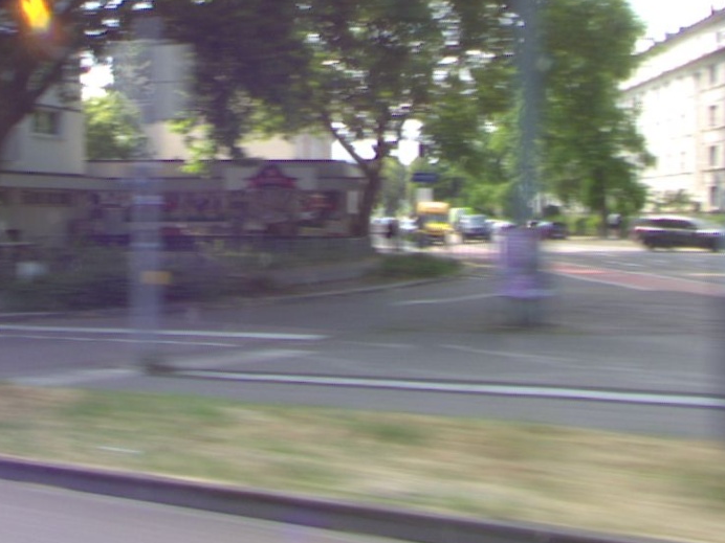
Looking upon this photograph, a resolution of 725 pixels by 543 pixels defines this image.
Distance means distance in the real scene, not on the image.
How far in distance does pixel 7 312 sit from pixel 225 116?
42.6 ft

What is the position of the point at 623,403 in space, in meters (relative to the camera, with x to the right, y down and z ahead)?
(2.00, 0.99, 8.78)

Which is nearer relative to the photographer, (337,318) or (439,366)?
(439,366)

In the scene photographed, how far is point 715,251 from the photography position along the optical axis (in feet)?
160

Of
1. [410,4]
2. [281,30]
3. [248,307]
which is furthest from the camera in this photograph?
[281,30]

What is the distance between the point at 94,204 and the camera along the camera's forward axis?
48.0 m

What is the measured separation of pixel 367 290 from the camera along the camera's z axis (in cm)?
2573

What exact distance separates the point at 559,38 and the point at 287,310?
2731 cm

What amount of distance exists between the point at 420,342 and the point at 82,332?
205 inches

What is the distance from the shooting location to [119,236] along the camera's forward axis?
42675mm

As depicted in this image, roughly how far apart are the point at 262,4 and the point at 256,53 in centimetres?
106

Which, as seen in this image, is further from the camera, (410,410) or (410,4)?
(410,4)

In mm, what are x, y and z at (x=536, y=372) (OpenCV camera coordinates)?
(1555, 904, 10161)

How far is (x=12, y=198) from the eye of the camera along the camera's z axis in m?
42.2

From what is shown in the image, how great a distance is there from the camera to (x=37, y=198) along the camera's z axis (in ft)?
146

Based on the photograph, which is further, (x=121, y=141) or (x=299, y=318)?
(x=121, y=141)

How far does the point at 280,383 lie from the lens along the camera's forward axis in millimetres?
9722

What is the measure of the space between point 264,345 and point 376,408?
4.79 meters

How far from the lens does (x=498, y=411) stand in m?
8.38

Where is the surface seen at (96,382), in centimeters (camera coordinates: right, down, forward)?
(-255, 104, 968)

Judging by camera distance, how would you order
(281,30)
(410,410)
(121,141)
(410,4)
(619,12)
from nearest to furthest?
(410,410), (410,4), (281,30), (619,12), (121,141)

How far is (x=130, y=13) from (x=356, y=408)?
18.8m

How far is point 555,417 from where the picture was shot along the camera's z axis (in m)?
8.17
